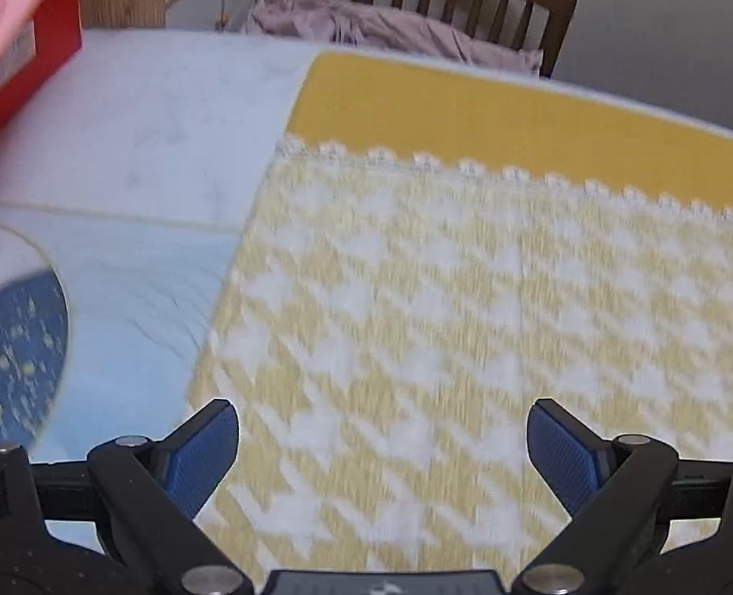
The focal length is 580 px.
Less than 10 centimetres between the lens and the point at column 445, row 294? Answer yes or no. no
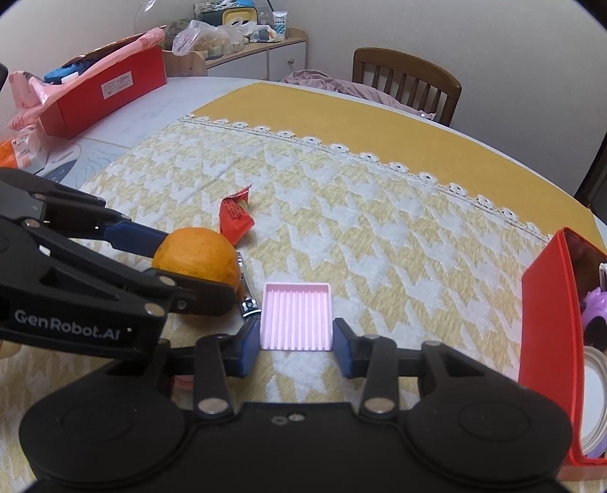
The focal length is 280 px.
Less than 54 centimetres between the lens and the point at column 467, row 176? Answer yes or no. yes
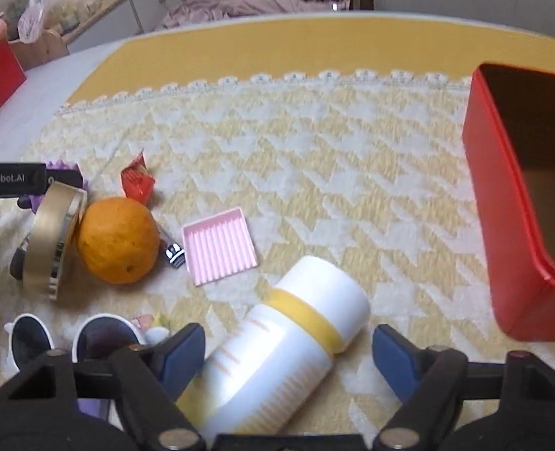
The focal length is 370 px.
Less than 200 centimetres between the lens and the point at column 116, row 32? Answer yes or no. yes
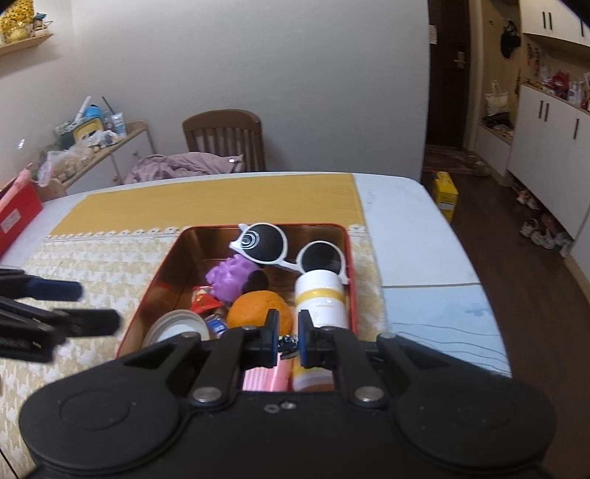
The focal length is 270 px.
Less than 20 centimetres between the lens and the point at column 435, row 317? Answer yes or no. no
